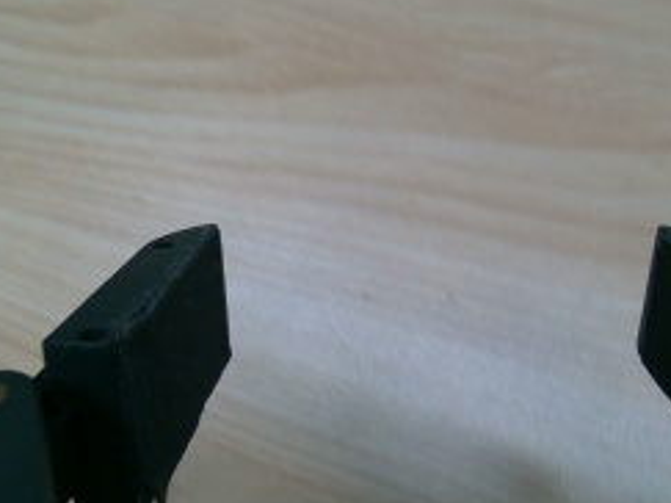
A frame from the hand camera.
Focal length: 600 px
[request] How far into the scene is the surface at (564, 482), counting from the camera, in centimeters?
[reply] 12.1
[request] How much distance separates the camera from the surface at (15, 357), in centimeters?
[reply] 14.2
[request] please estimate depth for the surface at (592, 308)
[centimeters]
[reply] 14.2
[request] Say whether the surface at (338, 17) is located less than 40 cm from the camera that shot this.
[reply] yes
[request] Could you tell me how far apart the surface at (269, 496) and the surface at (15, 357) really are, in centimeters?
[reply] 6.7
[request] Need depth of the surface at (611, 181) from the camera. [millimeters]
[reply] 163
